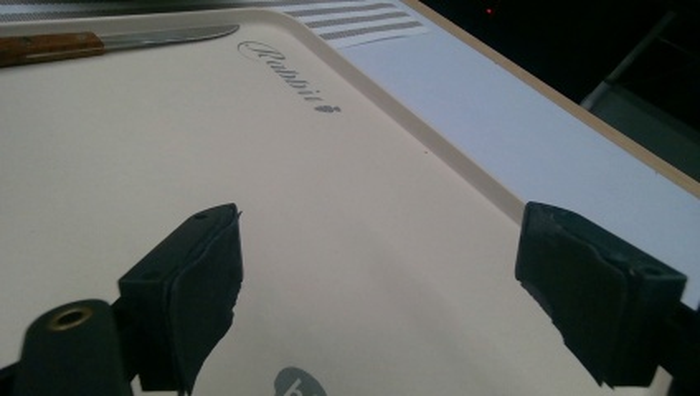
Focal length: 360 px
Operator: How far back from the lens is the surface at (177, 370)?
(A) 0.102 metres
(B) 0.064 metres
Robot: (B) 0.064 metres
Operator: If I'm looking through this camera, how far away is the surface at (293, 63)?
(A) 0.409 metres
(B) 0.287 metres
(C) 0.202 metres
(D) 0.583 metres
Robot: (B) 0.287 metres
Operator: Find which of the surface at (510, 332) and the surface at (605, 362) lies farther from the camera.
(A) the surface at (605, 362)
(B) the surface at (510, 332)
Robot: (B) the surface at (510, 332)
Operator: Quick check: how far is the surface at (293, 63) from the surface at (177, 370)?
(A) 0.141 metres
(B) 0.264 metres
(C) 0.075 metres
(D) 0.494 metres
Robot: (B) 0.264 metres
